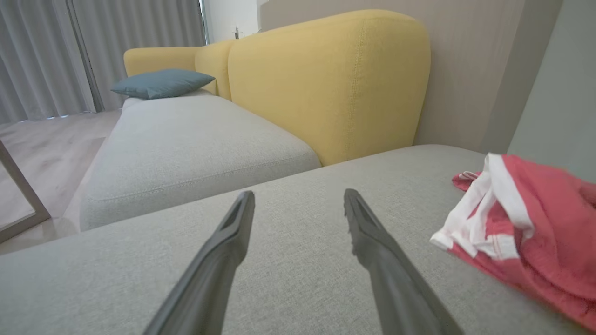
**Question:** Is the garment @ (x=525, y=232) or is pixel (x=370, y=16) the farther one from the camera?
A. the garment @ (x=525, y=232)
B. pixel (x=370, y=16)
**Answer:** B

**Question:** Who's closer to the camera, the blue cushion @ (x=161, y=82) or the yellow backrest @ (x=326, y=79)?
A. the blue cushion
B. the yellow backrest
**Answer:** B

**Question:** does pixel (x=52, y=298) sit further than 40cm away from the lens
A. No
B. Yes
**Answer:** A

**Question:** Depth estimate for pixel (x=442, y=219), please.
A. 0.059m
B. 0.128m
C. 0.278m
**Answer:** C

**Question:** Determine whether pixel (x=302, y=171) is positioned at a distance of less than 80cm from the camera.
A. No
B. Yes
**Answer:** B

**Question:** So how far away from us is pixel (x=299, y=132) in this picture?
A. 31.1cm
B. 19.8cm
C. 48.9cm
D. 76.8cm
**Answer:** D

